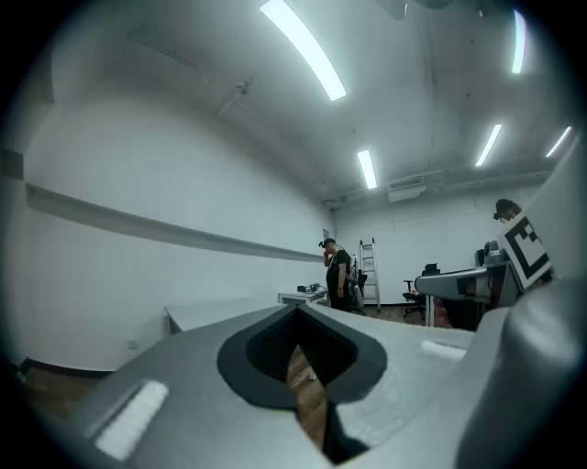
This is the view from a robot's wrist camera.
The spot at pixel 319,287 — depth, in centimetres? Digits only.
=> 229.4
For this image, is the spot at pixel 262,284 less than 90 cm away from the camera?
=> No.
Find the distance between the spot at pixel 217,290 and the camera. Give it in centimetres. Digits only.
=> 130.1
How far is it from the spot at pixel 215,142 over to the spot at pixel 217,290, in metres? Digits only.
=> 1.761
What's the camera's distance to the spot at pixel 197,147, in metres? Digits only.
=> 1.206
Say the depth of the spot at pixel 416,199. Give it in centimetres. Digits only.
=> 280.8
